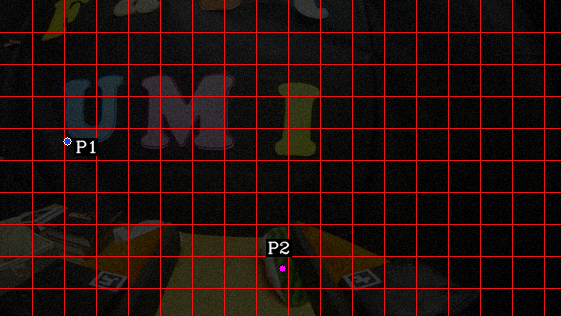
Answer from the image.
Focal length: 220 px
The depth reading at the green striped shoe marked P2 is 38.8cm.
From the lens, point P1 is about 63.5cm away.
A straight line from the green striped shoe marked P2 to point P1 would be 98.3cm long.
